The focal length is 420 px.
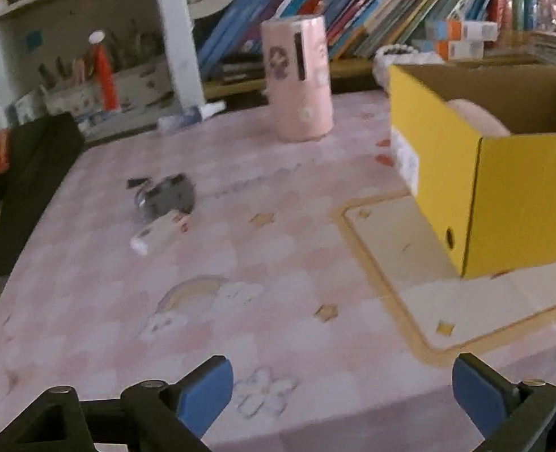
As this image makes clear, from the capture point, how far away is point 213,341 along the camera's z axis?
29.2 cm

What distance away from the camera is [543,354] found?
0.234 m

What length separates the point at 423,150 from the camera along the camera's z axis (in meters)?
0.353

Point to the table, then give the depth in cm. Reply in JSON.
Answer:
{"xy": [286, 277], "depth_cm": 33.9}

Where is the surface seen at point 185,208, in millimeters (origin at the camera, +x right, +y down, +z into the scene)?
(-98, -19, 442)

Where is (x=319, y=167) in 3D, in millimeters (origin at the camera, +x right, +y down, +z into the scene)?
(48, -69, 491)

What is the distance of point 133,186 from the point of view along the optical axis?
1.736 ft

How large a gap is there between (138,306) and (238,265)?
0.306 ft

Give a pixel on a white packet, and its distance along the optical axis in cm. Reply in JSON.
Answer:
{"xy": [160, 234], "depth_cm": 39.7}

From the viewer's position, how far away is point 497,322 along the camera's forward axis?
0.260 metres

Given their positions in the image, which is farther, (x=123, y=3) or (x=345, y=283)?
(x=123, y=3)

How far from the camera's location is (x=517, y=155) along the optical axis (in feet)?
0.795

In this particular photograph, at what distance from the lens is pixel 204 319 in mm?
312

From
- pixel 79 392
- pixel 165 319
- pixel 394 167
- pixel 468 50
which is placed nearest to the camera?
pixel 79 392

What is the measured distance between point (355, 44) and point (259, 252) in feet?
1.900

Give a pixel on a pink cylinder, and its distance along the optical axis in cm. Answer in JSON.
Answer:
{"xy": [296, 78], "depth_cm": 51.4}

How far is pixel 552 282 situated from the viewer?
0.921 feet

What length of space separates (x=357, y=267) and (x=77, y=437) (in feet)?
0.933

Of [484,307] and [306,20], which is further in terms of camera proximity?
[306,20]

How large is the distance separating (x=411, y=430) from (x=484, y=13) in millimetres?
864
